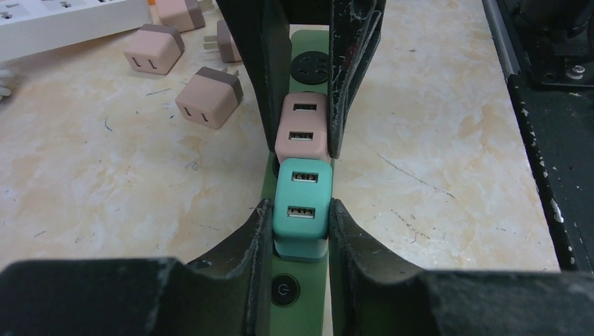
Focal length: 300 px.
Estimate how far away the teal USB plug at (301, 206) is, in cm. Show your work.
Actual size ≈ 4.9 cm
Edges: (297, 259), (305, 159)
Apparent size = √((305 − 297)² + (259 − 159)²) = 100 px
Distance = focal length × actual size / apparent size = 300 × 4.9 / 100 = 14.7 cm
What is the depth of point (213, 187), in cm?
23.5
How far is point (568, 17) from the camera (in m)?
0.290
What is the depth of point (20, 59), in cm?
32.8
